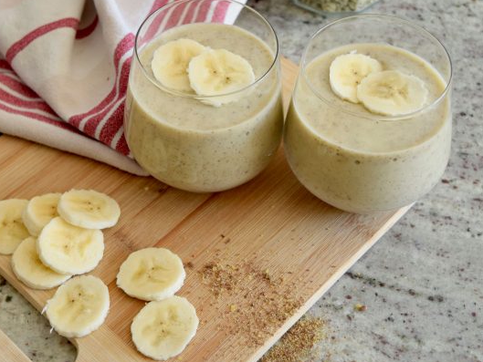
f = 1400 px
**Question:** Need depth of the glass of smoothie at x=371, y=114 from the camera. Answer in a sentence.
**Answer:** Along the camera's viewing axis, the glass of smoothie at x=371, y=114 is 73.9 cm out.

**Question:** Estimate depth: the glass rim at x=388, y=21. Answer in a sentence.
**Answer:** Relative to the camera, the glass rim at x=388, y=21 sits at a depth of 79.2 cm.

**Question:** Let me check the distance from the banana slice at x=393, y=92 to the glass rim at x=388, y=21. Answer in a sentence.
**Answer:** The distance of the banana slice at x=393, y=92 from the glass rim at x=388, y=21 is about 5.9 cm.

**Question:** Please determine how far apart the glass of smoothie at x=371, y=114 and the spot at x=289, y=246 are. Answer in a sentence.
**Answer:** The distance separating the glass of smoothie at x=371, y=114 and the spot at x=289, y=246 is roughly 9.4 cm.

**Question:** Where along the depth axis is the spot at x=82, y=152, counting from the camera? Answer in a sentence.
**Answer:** Measured from the camera, the spot at x=82, y=152 is 83.1 cm away.

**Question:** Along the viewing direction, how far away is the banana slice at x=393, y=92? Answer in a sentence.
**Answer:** The picture puts the banana slice at x=393, y=92 at a depth of 75.2 cm.

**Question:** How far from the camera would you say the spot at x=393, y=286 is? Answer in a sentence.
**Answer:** From where the picture was taken, the spot at x=393, y=286 is about 77.3 cm away.

